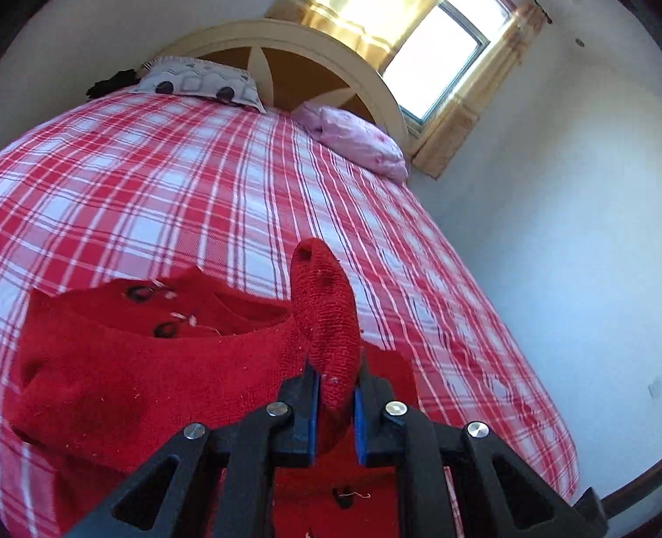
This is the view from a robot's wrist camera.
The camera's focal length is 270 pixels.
Is the separation between the spot at pixel x=174, y=112 and the camera under 0.3 metres? Yes or no?
no
depth from camera for the spot at pixel x=497, y=276
Roughly is fine.
The range from the camera to the spot at pixel x=497, y=276 is 1.62 metres.
Please tell me the depth of the spot at pixel x=297, y=150 as seen from the camera. Roughly is fine.
Along the camera's viewing axis, the spot at pixel x=297, y=150 is 0.88 metres out.
